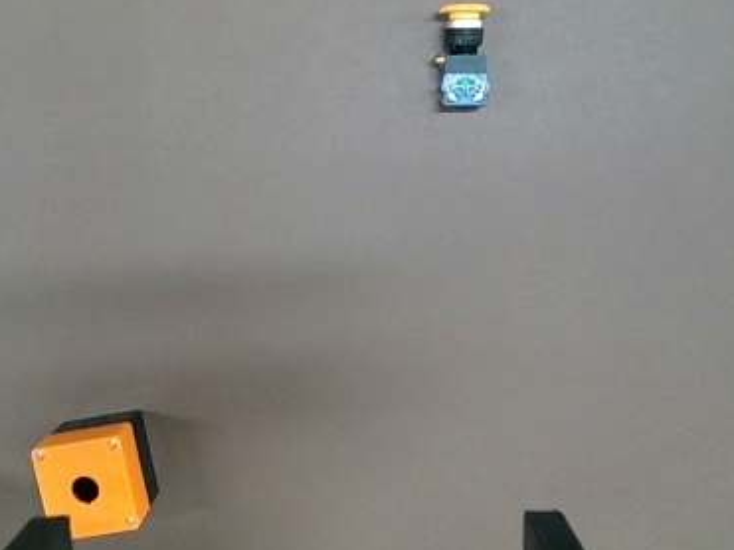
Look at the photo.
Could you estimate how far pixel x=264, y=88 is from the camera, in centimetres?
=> Looks like 60.9 centimetres.
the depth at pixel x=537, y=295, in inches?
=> Somewhere near 25.1 inches.
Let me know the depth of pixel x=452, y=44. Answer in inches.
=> Approximately 23.0 inches.
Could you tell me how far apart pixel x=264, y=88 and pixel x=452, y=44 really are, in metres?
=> Somewhere around 0.152 metres.
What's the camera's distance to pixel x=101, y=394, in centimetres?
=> Its depth is about 64.9 centimetres.
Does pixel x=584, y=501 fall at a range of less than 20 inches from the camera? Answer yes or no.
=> No.
